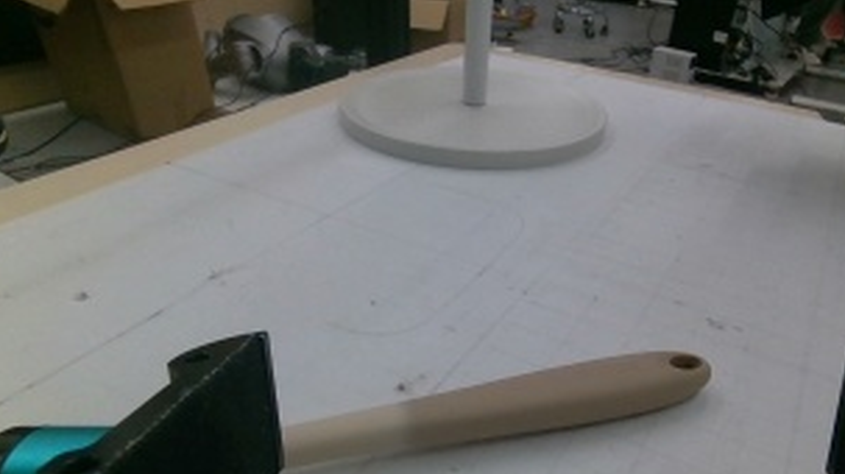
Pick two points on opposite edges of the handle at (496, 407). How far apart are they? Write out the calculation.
Real span ≈ 1.8 cm
Edges: (492, 384), (501, 436)
Span in the image = sqrt((501 - 492)^2 + (436 - 384)^2) = 53 px
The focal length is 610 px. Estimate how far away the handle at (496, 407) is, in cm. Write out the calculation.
Distance = focal length * real span / span in the image = 610 * 1.8 / 53 = 20.7 cm
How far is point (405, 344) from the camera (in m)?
0.248
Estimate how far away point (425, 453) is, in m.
0.200
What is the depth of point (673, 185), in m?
0.401
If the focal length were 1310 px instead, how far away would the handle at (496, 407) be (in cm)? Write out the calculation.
Distance = focal length * real span / span in the image = 1310 * 1.8 / 53 = 44.5 cm
